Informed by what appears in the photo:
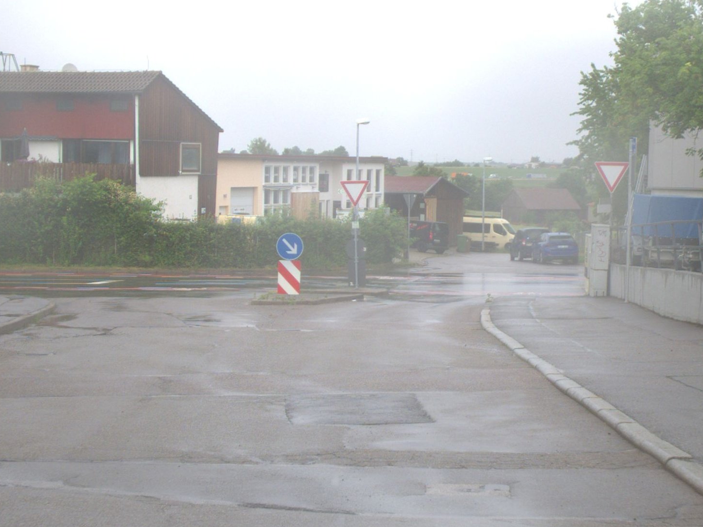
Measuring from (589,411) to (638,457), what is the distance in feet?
9.40

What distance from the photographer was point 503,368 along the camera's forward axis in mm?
19334

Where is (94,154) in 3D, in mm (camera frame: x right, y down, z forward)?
(-12304, -5193, 79485)

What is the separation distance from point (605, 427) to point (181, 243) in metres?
52.6

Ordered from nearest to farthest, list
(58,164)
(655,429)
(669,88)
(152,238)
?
(655,429) < (669,88) < (152,238) < (58,164)

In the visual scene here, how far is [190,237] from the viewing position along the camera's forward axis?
64916 mm

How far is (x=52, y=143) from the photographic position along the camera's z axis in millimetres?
76996

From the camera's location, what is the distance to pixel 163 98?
74.0m

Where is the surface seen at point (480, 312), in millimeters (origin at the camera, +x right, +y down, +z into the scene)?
(2546, 952, 32539)

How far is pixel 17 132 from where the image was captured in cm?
7722

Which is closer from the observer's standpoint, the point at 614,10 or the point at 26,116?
the point at 614,10

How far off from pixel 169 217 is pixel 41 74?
594 inches

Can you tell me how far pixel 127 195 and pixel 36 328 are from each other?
125 feet

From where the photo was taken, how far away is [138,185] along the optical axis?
65974 millimetres

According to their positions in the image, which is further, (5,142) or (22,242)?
(5,142)

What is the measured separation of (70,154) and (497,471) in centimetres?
6729

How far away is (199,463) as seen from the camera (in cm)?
1144

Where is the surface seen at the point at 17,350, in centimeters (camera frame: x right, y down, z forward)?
(-446, 116, 2213)

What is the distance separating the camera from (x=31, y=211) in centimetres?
6629

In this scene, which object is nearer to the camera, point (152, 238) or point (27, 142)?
point (152, 238)

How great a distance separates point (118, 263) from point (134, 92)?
36.6 ft

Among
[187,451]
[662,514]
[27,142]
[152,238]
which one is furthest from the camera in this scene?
[27,142]

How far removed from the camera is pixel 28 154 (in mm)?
78556
